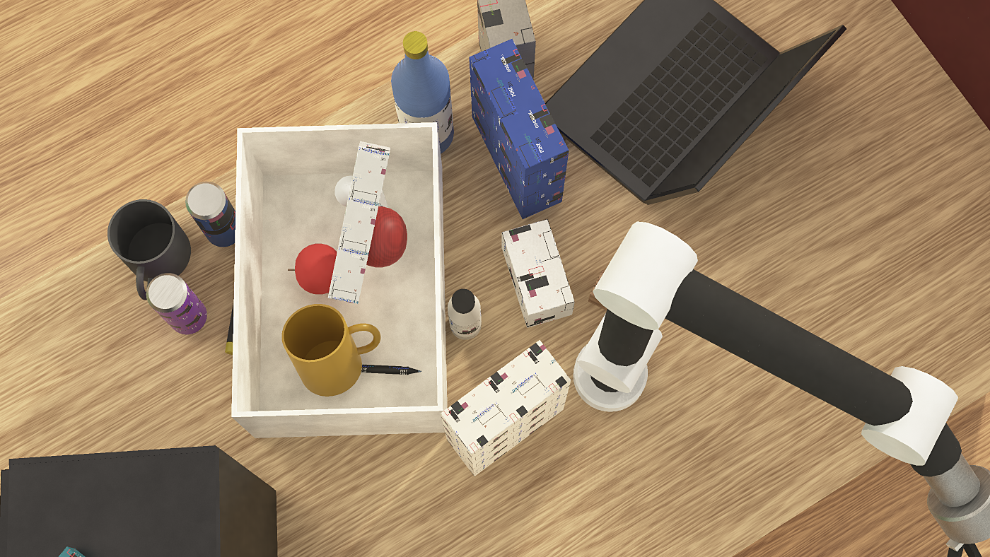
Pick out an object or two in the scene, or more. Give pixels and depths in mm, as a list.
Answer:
- marker (388, 370): 1872 mm
- box (506, 408): 1659 mm

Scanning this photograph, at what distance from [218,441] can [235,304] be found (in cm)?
23.0

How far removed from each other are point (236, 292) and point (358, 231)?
0.173 meters

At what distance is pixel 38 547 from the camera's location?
1.441 m

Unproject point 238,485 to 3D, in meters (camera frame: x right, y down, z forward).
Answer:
(-0.291, 0.236, 1.569)

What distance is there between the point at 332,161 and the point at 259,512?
0.503m

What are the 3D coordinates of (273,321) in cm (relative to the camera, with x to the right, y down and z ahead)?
(-30.5, 5.9, 190.2)

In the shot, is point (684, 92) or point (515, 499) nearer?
point (515, 499)

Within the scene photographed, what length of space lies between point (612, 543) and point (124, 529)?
0.668m

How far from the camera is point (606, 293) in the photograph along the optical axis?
4.492 ft

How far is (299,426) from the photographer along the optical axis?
178.2cm

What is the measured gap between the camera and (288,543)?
1825 millimetres

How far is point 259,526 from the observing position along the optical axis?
5.562ft

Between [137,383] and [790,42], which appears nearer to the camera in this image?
[137,383]

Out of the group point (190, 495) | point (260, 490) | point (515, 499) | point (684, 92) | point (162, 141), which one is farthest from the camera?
point (162, 141)

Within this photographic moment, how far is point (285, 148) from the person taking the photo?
1.858 metres

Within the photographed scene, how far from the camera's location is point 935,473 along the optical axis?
152.8cm

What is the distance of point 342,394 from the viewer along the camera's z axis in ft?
6.152
